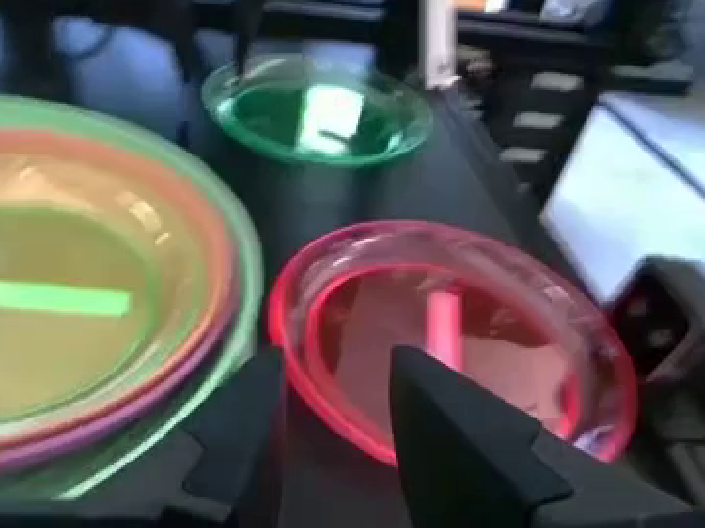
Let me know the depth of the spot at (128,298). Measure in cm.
25.3 cm
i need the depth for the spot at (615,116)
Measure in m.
2.905 m
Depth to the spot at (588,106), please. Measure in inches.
27.8 in
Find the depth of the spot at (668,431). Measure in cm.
28.5 cm
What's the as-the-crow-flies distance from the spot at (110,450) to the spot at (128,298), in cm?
8.2 cm
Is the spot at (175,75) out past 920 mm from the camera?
nope
